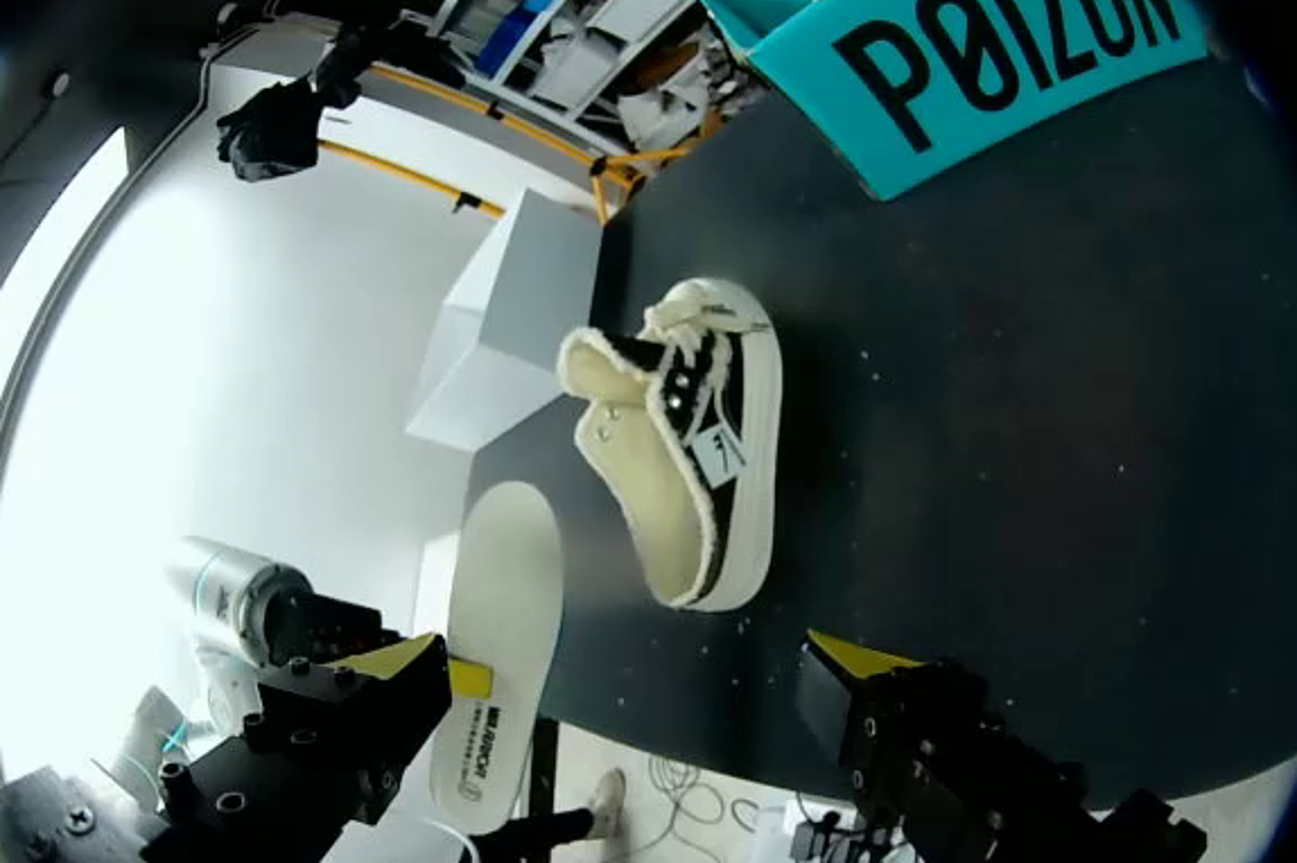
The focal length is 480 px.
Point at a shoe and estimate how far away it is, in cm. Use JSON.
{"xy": [676, 430], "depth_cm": 27.2}
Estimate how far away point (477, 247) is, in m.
1.89
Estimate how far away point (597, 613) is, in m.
0.43
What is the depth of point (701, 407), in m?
0.29
